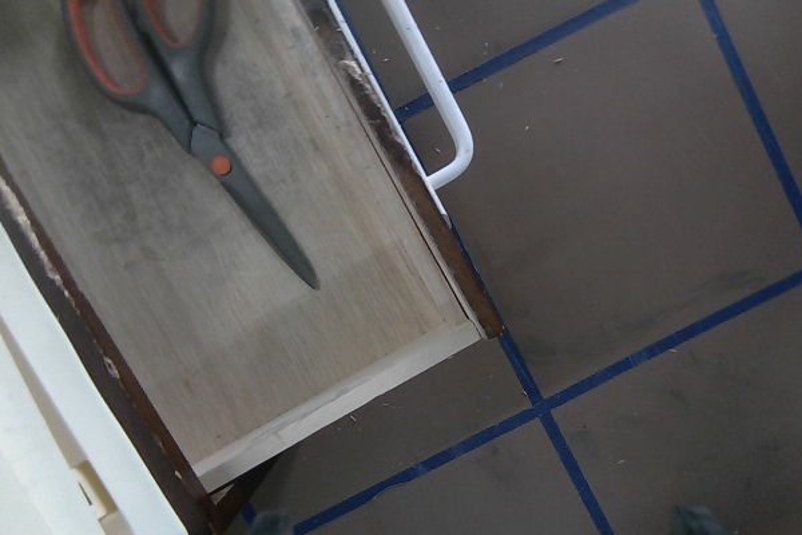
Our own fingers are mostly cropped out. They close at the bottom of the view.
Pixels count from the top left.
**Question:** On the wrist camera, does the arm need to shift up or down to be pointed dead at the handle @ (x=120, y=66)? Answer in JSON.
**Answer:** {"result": "up"}

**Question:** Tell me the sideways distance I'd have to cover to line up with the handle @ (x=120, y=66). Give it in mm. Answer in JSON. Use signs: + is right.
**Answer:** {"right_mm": -177}

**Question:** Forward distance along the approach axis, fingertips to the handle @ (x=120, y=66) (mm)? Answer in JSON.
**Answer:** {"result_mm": 182}

